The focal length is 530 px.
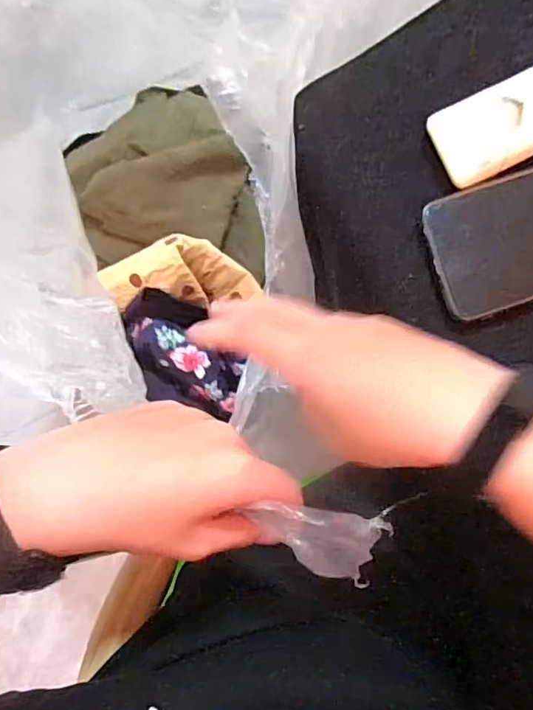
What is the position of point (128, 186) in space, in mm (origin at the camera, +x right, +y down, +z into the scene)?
(-172, -194, 791)

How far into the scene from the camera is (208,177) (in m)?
0.842

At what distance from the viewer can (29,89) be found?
0.901m

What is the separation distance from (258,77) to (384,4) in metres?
0.095

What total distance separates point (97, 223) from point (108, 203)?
0.100 ft

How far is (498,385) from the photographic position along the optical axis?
230 mm

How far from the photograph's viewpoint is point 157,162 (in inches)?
31.57

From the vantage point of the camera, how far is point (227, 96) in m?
0.463

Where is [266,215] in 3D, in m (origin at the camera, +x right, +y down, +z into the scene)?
(0.004, -0.096, 0.460)

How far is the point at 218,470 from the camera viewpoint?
0.832 ft

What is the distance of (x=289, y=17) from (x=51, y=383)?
296mm

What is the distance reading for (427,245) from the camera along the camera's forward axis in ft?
1.169

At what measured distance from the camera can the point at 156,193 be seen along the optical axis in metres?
0.817

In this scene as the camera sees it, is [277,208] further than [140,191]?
No

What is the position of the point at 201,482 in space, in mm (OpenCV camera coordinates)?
(-30, 65, 249)

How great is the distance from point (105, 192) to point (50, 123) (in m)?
0.273

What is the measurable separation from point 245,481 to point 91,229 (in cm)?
60.2

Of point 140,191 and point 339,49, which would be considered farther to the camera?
point 140,191

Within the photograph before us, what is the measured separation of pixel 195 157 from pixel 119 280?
7.67 inches

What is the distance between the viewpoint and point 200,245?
78.5cm
